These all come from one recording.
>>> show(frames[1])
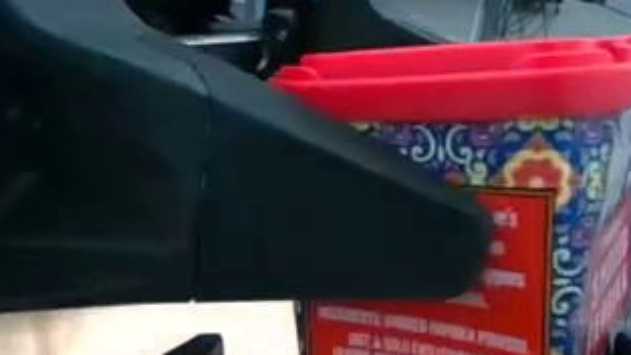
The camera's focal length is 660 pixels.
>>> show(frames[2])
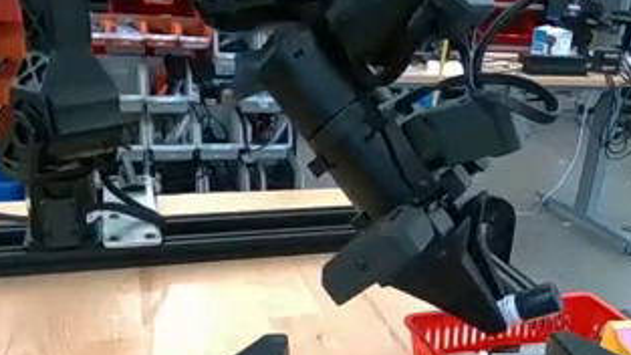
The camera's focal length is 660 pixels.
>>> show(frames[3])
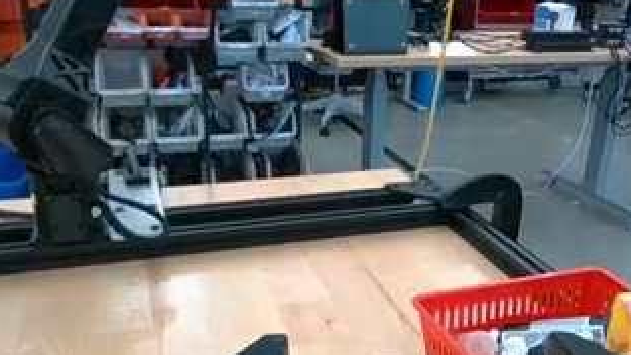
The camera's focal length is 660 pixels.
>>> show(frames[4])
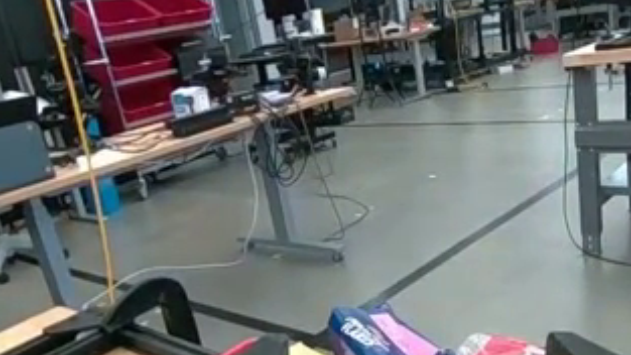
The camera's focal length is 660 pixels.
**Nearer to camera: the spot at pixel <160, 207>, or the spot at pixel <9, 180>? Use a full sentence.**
Between the spot at pixel <9, 180> and the spot at pixel <160, 207>, the nearer to the camera turns out to be the spot at pixel <9, 180>.

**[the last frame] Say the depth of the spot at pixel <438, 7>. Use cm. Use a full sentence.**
The estimated depth of the spot at pixel <438, 7> from the camera is 590.6 centimetres.

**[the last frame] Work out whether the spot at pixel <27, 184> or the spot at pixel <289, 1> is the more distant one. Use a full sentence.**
Of the spot at pixel <27, 184> and the spot at pixel <289, 1>, the more remote from the camera is the spot at pixel <289, 1>.

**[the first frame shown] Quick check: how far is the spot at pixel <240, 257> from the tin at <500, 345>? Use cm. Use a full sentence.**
As the crow flies, the spot at pixel <240, 257> to the tin at <500, 345> is 3.6 centimetres.

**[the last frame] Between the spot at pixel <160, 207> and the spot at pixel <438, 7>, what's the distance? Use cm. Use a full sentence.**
The distance from the spot at pixel <160, 207> to the spot at pixel <438, 7> is 304.2 centimetres.

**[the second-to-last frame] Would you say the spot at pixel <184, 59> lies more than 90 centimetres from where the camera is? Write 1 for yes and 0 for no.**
1

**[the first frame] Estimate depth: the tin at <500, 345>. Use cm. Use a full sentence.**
The distance between the lens and the tin at <500, 345> is 8.3 centimetres.

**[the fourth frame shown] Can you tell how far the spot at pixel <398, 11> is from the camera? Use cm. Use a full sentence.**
The camera is separated from the spot at pixel <398, 11> by 598.7 centimetres.

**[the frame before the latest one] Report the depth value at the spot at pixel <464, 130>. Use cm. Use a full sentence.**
The distance between the lens and the spot at pixel <464, 130> is 420.5 centimetres.

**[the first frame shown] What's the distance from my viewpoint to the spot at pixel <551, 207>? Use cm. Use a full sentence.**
From where the picture was taken, the spot at pixel <551, 207> is about 7.7 centimetres away.

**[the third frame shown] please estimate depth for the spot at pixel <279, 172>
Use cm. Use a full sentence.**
Looking through the camera, the spot at pixel <279, 172> is about 235.2 centimetres away.

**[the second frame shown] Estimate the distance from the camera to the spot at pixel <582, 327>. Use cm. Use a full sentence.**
The camera sees the spot at pixel <582, 327> at a depth of 44.7 centimetres.

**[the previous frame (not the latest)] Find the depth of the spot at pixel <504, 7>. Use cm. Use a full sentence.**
Relative to the camera, the spot at pixel <504, 7> sits at a depth of 478.3 centimetres.

